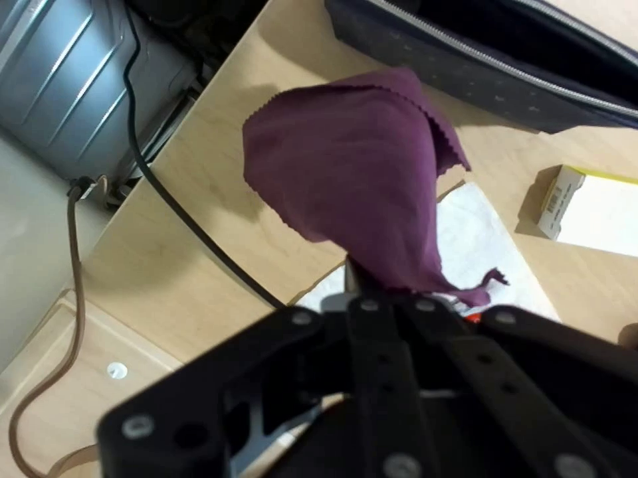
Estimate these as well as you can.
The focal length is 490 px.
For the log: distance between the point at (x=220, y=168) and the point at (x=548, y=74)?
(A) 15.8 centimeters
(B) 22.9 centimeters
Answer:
(B)
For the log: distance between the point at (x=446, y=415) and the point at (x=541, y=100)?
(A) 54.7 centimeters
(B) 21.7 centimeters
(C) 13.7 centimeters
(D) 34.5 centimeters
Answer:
(B)
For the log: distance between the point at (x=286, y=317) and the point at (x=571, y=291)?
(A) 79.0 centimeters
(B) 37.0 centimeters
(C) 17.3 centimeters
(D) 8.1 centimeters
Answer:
(B)
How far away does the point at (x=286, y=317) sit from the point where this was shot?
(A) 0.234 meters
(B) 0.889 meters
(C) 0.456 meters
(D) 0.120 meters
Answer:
(D)
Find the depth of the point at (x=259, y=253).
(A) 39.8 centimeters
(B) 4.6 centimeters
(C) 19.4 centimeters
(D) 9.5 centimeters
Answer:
(A)
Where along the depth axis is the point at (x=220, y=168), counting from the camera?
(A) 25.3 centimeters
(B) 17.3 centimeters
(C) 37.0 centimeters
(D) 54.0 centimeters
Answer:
(C)
